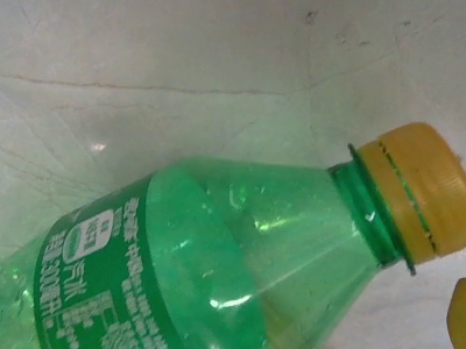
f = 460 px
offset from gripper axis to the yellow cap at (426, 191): right 4.3 cm and up 2.1 cm
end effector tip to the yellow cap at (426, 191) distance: 4.8 cm
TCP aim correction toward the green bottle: left 0.5 cm and up 0.4 cm
